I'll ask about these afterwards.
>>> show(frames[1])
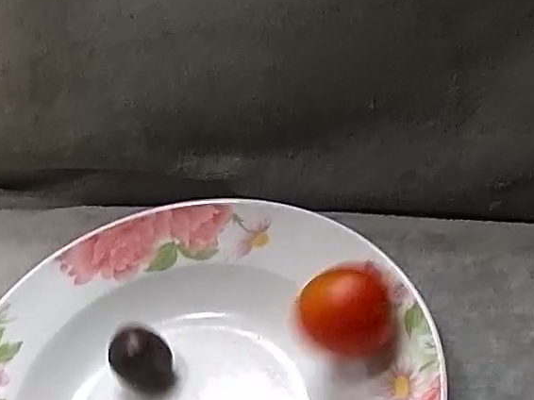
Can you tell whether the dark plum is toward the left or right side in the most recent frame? left
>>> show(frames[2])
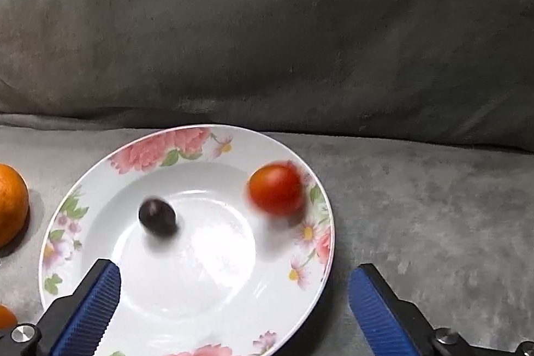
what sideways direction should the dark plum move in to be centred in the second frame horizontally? right
